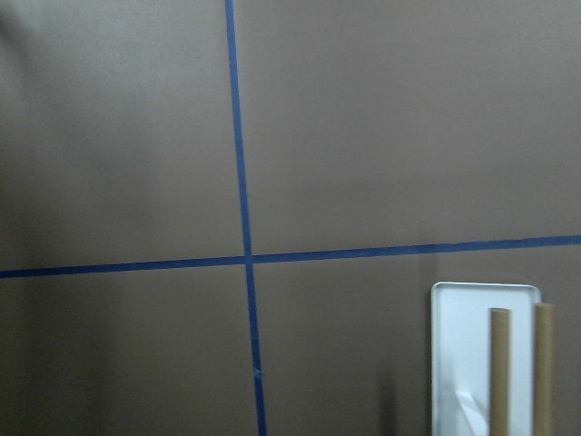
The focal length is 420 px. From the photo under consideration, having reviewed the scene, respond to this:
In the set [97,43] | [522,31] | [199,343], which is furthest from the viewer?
[97,43]

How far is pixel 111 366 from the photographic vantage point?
552 millimetres

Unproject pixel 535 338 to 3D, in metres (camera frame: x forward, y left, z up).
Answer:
(0.349, -0.203, -0.098)

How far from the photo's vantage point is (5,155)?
0.593 m

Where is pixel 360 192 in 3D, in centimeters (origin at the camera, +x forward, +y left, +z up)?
(48.7, -8.1, 3.3)

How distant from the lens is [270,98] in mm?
513

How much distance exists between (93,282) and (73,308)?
0.046m

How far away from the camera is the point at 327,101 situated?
1.633ft

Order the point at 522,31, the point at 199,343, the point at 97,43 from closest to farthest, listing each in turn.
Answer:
1. the point at 522,31
2. the point at 199,343
3. the point at 97,43

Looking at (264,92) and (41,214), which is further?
(41,214)

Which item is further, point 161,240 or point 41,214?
point 41,214

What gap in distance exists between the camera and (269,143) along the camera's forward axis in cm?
51.2

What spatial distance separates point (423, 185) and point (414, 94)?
0.103 m

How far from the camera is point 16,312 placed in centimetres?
58.4

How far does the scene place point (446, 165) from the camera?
18.43 inches

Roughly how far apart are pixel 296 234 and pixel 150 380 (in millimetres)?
267

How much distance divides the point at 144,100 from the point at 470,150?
1.325 ft

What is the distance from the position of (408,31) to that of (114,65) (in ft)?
1.230

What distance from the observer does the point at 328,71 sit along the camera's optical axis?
19.61 inches

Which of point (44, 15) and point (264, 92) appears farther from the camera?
point (44, 15)

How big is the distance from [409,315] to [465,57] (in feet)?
0.960

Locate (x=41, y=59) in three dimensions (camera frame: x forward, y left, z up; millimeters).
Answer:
(584, 347, 223)

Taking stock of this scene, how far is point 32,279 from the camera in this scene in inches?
22.81
